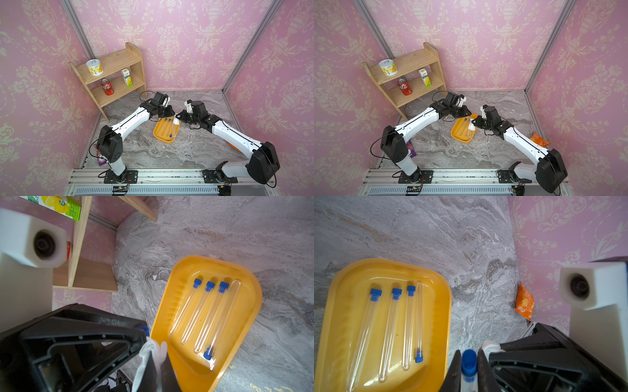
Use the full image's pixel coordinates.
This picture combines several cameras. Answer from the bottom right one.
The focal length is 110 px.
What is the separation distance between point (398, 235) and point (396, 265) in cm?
9.8

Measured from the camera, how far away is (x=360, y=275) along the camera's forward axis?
0.17 metres

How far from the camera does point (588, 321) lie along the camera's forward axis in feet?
0.32

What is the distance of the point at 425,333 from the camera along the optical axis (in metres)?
0.25

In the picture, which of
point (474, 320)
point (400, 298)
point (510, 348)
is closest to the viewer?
point (510, 348)

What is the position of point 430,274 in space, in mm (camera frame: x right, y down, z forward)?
(-74, -31, 209)

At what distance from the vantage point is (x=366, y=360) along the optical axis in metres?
0.19

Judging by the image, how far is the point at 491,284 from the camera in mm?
416

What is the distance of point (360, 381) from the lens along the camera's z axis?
18.2cm

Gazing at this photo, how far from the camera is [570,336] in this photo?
12.4 cm

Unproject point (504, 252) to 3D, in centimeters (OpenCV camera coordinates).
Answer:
(15.2, -16.1, 47.7)

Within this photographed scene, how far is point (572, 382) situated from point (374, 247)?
1.034 ft

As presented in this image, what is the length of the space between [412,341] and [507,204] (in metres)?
0.62

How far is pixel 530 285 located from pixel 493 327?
0.35 meters

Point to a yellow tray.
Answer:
(336,290)

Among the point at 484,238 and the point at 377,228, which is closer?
the point at 377,228

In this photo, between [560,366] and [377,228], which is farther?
[377,228]

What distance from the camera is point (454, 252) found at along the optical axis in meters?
0.32
